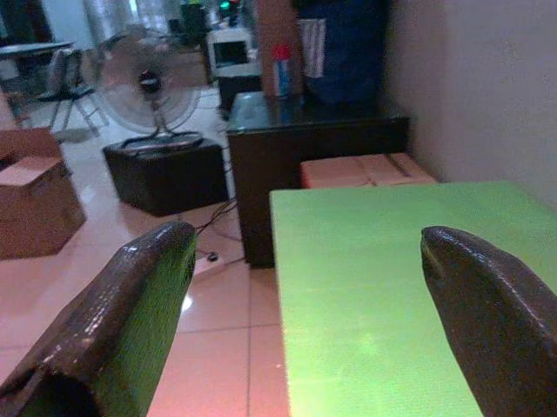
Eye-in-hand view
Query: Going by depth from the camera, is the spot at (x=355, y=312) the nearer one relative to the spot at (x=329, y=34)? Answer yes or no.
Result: Yes.
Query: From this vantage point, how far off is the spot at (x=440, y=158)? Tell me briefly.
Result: The camera is 866 mm from the spot at (x=440, y=158).
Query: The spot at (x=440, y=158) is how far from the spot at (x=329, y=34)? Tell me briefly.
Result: Around 512 mm, point to point.
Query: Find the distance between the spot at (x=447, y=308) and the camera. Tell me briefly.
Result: I'd say 88 mm.
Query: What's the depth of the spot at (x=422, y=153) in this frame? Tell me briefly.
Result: The depth is 949 mm.
